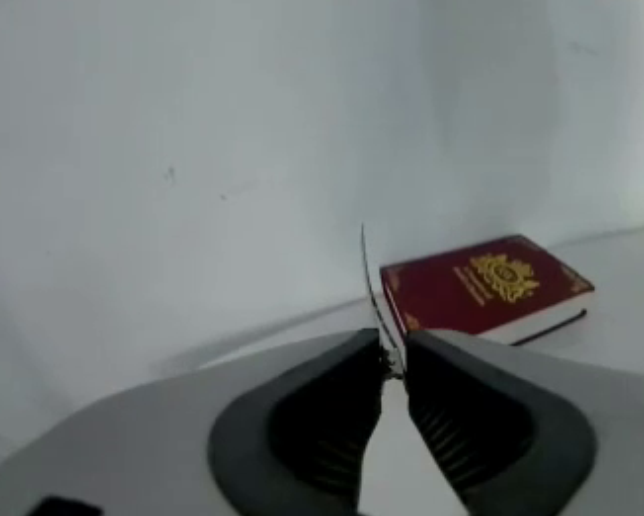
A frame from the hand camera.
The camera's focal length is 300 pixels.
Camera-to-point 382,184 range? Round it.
14 inches
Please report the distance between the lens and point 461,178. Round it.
14 inches
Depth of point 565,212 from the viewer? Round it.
15 inches
